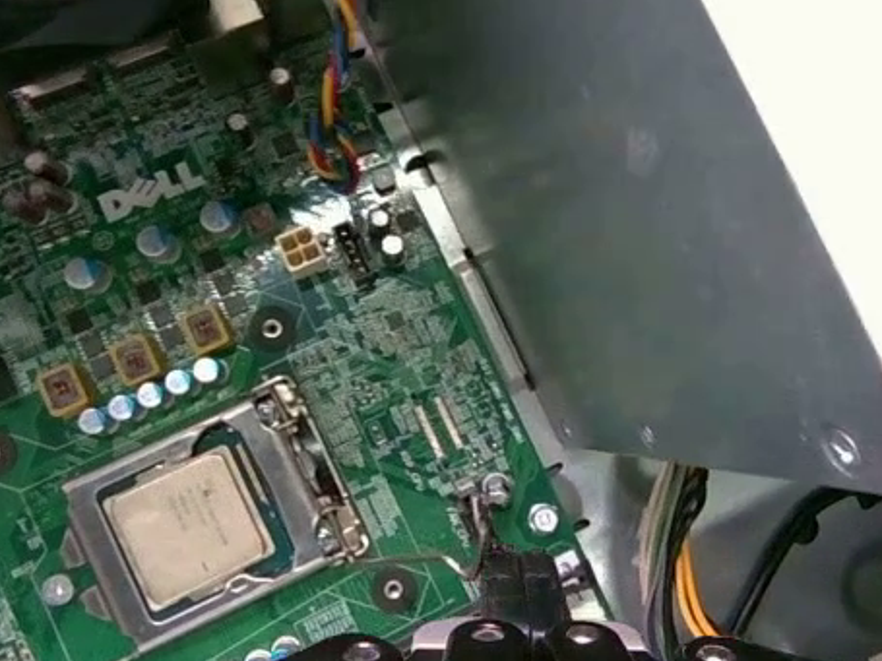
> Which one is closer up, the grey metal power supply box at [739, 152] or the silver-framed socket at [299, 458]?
The grey metal power supply box.
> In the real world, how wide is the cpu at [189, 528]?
Approx. 3.4 centimetres.
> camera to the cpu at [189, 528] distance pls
Approx. 19.0 centimetres.
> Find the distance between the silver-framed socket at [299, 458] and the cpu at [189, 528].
Approx. 3.1 centimetres.
